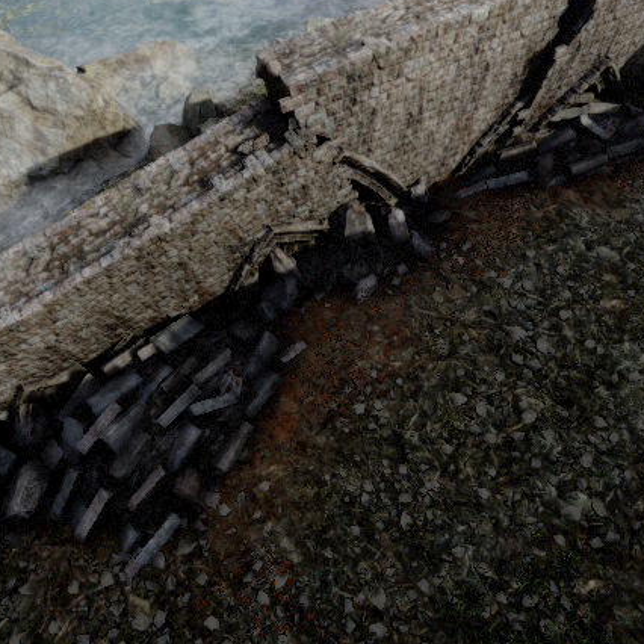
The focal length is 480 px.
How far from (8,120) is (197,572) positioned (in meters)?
9.95

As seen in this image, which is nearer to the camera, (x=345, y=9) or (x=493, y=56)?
(x=493, y=56)

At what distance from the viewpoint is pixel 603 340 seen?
281 inches

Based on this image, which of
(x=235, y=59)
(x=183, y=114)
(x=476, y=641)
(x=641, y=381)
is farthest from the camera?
(x=235, y=59)

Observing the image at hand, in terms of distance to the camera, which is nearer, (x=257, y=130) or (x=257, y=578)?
(x=257, y=578)

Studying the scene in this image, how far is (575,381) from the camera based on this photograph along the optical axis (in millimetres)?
6839

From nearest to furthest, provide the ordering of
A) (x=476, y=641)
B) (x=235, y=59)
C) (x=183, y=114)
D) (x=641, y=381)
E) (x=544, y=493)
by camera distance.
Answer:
(x=476, y=641) → (x=544, y=493) → (x=641, y=381) → (x=183, y=114) → (x=235, y=59)

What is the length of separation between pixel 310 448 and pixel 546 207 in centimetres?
557

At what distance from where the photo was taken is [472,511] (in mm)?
6038

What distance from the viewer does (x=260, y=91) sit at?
1172 cm

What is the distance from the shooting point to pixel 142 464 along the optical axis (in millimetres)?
6165

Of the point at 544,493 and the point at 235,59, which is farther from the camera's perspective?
the point at 235,59

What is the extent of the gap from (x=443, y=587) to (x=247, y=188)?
528 centimetres

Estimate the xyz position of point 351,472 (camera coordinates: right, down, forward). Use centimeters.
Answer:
(36, 192, 624)

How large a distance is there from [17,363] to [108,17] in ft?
51.0

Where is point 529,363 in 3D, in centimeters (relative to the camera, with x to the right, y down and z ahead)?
(288, 57, 690)

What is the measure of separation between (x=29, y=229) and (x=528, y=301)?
9.82 m

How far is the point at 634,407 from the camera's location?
263 inches

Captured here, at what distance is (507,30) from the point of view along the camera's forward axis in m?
6.72

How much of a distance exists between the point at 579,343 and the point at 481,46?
436 centimetres

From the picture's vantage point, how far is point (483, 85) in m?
7.30

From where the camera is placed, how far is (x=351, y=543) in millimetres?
5843

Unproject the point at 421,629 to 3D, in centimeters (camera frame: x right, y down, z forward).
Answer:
(109, 341, 546)
